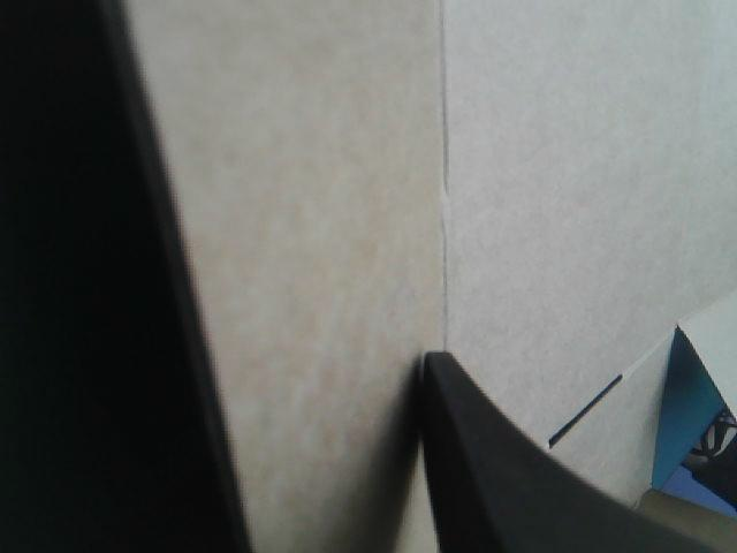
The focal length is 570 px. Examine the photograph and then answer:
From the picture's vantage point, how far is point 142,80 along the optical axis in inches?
2.01

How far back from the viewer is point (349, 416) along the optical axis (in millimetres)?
89

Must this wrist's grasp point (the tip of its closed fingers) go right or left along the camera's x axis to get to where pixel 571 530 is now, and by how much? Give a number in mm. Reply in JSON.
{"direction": "right", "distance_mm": 20}

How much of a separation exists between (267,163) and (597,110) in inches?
6.69

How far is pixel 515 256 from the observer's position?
0.611 feet

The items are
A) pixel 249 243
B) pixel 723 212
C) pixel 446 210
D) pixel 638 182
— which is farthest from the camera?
pixel 723 212

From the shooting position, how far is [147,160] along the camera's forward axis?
53 millimetres

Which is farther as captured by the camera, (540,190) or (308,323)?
(540,190)

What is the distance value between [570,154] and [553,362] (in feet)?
0.262

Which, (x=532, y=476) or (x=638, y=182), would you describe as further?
(x=638, y=182)

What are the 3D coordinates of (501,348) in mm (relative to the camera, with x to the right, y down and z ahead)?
(47, 34, 193)

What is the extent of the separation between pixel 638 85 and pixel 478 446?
183 mm

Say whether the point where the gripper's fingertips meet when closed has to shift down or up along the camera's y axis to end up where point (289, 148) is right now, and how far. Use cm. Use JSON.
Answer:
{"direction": "up", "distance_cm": 4.3}

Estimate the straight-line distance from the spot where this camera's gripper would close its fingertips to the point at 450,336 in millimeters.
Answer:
58

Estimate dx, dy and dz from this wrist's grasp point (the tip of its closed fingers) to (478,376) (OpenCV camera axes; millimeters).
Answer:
(36, 10, 67)

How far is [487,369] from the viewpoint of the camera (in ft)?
0.622

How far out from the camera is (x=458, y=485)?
0.276ft

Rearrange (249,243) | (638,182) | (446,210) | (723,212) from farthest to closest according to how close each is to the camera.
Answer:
(723,212)
(638,182)
(446,210)
(249,243)

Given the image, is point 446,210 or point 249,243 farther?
point 446,210

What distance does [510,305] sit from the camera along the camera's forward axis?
191 millimetres

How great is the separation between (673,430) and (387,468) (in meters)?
0.296

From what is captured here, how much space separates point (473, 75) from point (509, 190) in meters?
0.040

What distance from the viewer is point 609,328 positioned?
0.247 meters

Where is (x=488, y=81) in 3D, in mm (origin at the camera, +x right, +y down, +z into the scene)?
(35, -46, 159)

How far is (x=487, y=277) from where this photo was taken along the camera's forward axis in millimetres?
179

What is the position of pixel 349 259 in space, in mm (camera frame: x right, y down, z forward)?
(-2, 2, 80)

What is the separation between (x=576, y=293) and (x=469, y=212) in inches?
3.14
